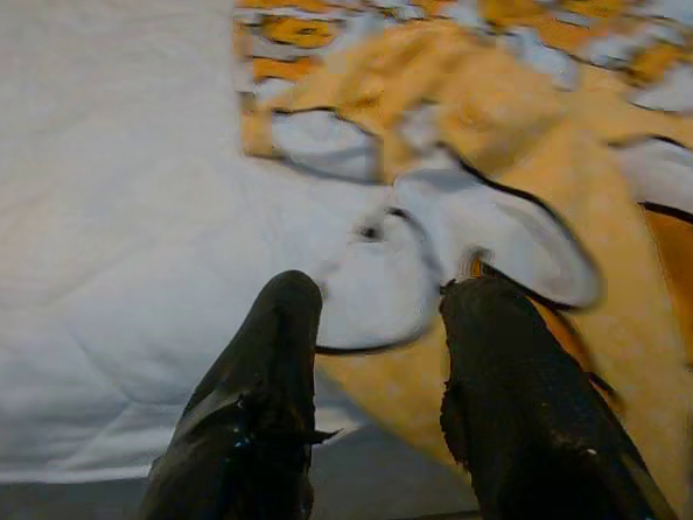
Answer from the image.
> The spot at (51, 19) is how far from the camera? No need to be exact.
approx. 0.66 metres
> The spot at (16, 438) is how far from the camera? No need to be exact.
approx. 0.32 metres
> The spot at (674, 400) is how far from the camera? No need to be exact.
approx. 0.32 metres
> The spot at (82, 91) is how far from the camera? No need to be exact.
approx. 0.52 metres
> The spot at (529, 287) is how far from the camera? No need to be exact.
approx. 0.31 metres
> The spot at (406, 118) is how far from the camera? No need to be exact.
approx. 0.40 metres
